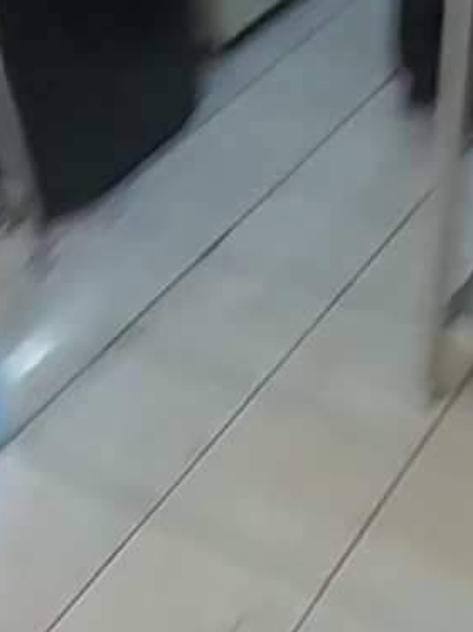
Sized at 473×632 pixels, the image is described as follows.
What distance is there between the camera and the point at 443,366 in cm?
158.7

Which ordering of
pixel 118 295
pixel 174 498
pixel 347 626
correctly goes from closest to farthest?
pixel 347 626
pixel 174 498
pixel 118 295

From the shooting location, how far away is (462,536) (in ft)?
4.54

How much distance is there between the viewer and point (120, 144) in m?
2.23

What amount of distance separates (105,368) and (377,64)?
0.93 meters

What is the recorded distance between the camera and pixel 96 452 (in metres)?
1.55

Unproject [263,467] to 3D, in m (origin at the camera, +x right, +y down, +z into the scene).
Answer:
(0.040, 0.227, 1.513)

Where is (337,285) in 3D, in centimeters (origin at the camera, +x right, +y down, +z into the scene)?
(17.3, -5.0, 175.7)

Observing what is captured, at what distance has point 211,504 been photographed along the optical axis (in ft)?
4.82

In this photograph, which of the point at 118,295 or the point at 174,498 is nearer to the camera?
the point at 174,498

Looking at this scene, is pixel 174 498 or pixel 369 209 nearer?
pixel 174 498

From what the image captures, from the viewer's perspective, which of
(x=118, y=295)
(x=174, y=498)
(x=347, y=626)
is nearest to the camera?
(x=347, y=626)

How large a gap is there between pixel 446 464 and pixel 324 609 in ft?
0.99

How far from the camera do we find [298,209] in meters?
1.92

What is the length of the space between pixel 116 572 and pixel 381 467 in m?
0.41

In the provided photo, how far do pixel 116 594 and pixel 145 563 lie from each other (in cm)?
6.0

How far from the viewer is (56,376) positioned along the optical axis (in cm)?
169.0

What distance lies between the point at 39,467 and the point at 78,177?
821 millimetres

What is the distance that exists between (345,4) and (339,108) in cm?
30.9

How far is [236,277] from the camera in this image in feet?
5.96

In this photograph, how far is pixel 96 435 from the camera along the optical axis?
62.02 inches

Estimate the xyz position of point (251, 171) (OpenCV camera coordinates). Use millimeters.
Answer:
(30, -278, 2016)
